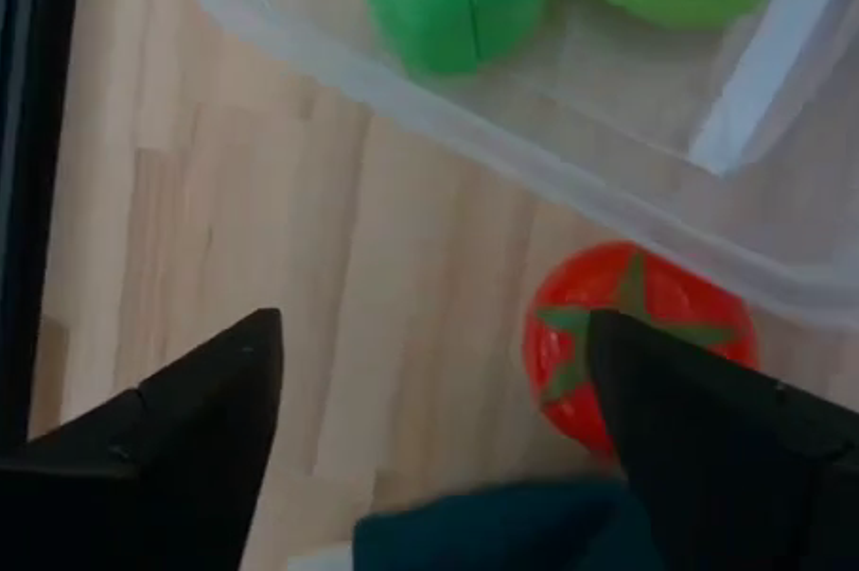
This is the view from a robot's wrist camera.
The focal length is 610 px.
If arms enter from the left and right edges of the photo and the nearer arm always does the grasp, should the right arm take the red tomato located at (685, 303)? yes
Turn this picture through a full turn: is the red tomato located at (685, 303) then on the right or left of it? right
Suppose a robot must pull the tupperware located at (833, 214), not push it, so it ends up further off-centre in the image. Which side of the tupperware located at (833, 214) should the gripper hold, left or right? right
Taking image rows numbered from the top, is the row of the tupperware located at (833, 214) minus the row of the red tomato located at (685, 303) negative or positive? negative
Is the tupperware located at (833, 214) in the direction the gripper goes when it moves left in the camera image? no
Sorting the tupperware located at (833, 214) and the red tomato located at (685, 303) by pixel row counted from the top, smallest first, which ends up first in the list: the red tomato located at (685, 303) or the tupperware located at (833, 214)? the tupperware
